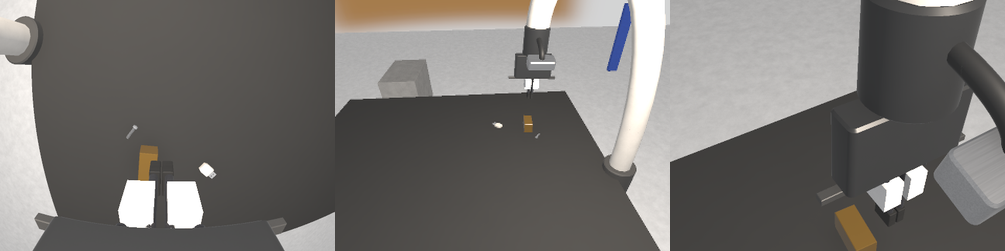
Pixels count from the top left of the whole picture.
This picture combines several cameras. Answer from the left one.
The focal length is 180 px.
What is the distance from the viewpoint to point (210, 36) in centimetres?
26.9

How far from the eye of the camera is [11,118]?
104.7cm

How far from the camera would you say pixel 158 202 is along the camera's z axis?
343 millimetres

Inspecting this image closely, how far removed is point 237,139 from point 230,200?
0.455 ft

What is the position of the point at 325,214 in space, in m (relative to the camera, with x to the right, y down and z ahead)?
(0.565, 0.319, 0.429)

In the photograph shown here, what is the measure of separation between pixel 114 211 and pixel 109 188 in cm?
6.0

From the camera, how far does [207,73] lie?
285 millimetres

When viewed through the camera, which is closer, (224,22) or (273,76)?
(224,22)

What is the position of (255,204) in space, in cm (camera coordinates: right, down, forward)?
(20.2, 18.2, 36.6)

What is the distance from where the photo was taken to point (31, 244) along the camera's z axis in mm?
1413

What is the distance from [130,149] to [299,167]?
385 millimetres

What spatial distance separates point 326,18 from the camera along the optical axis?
26.3cm

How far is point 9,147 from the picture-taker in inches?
43.41

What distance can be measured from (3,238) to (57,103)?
2.751m

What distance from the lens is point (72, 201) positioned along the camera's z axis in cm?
33.3

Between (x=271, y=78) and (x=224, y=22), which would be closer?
(x=224, y=22)
